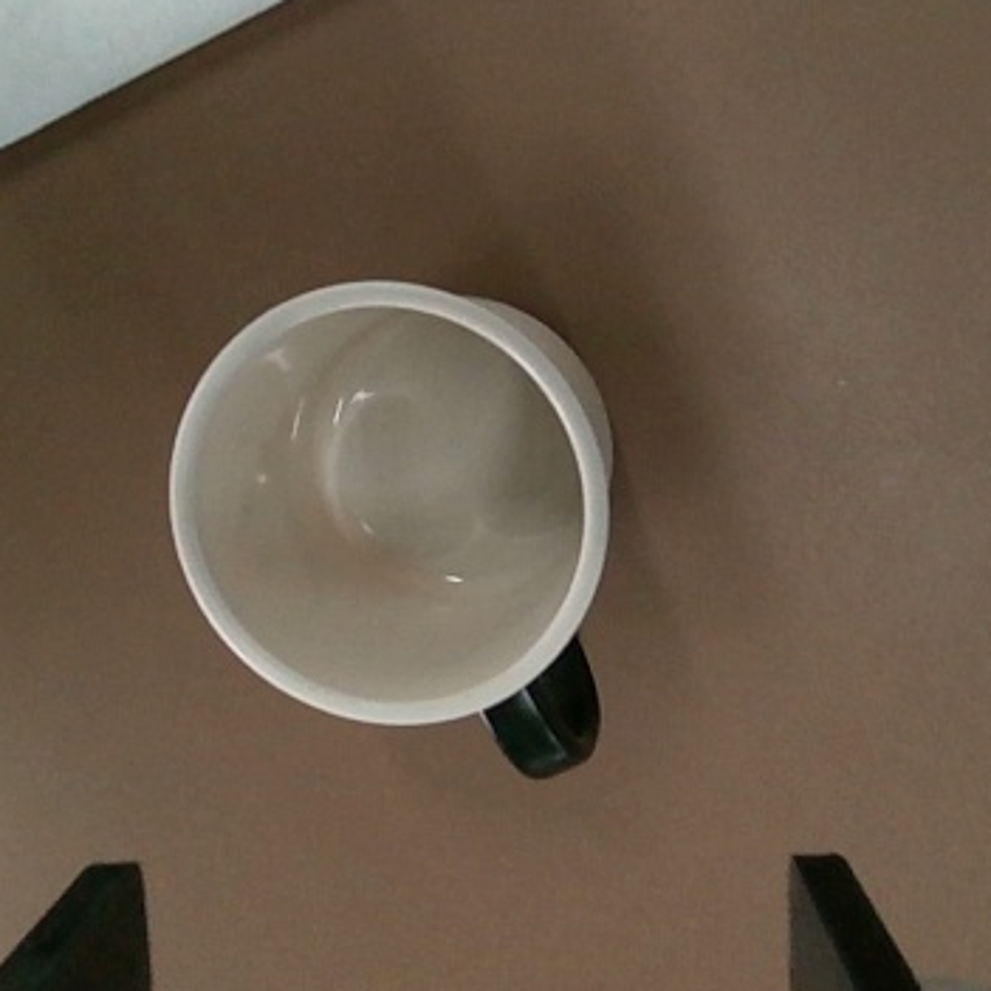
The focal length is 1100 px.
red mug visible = false
